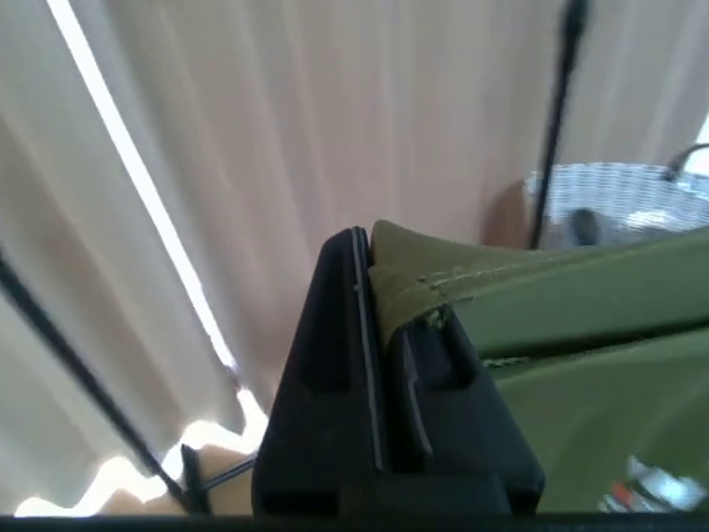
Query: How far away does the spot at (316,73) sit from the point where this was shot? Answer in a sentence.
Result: The range from the camera to the spot at (316,73) is 29.6 inches.
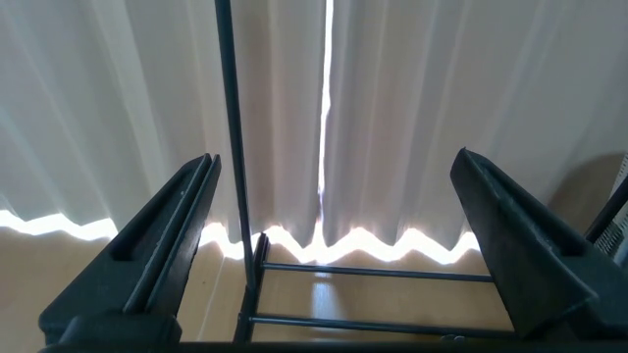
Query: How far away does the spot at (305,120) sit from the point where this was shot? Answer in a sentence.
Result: The range from the camera to the spot at (305,120) is 32.3 inches.
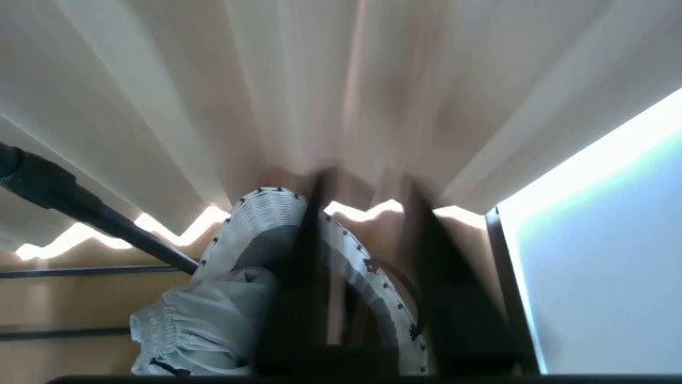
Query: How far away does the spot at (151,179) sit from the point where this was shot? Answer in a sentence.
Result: The range from the camera to the spot at (151,179) is 29.6 inches.
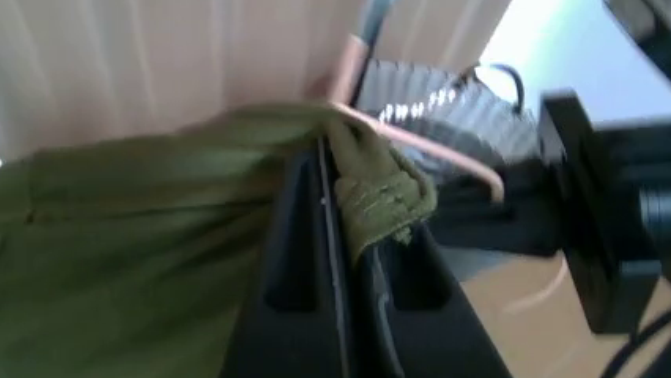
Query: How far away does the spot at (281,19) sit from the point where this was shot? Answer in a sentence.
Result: The range from the camera to the spot at (281,19) is 40.0 inches.
